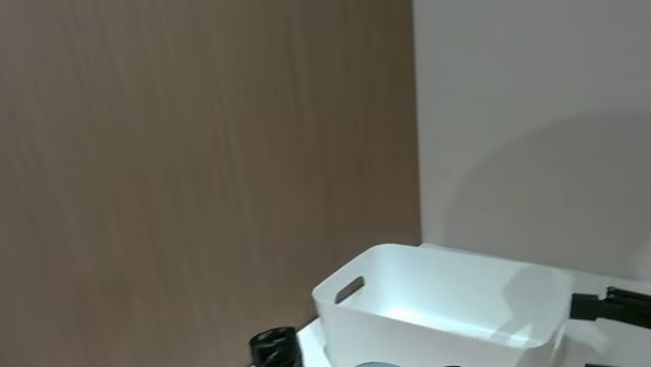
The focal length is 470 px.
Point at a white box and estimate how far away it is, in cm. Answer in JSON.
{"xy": [424, 309], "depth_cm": 73.2}
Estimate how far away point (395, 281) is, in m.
0.741
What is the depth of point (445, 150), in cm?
90.5
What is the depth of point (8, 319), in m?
0.414
